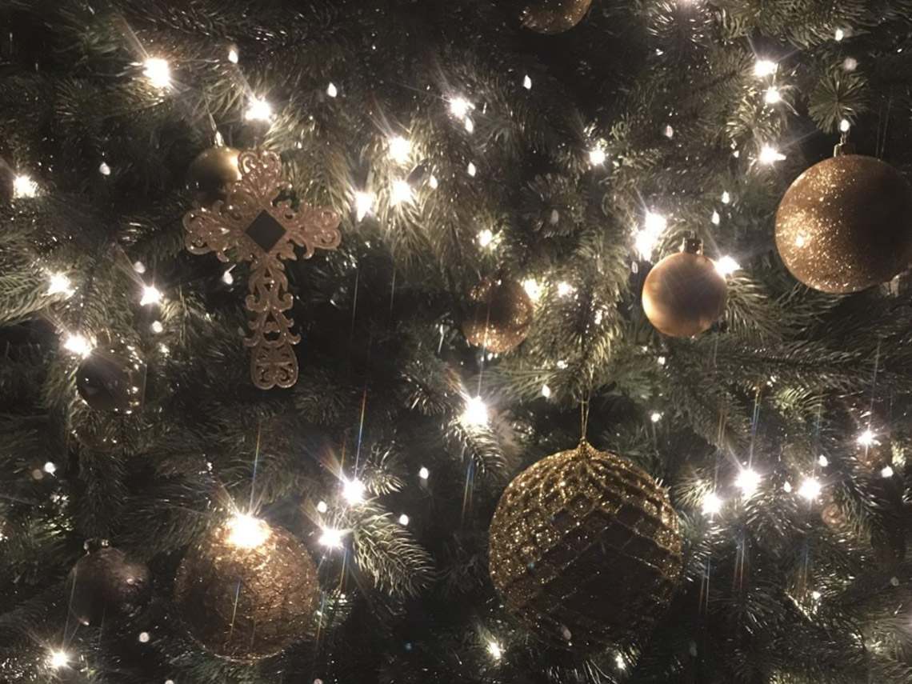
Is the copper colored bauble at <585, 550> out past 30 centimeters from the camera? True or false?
true
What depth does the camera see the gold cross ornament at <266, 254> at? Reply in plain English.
Roughly 68.7 centimeters.
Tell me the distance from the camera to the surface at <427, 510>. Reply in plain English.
78.9 centimeters.
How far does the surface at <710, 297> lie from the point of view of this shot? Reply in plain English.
That's 65.8 centimeters.
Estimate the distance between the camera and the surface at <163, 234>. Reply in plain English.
Looks like 71.7 centimeters.
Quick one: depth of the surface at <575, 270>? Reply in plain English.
About 69.0 centimeters from the camera.
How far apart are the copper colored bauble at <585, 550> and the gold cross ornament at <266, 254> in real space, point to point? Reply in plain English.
The distance is about 23.2 centimeters.
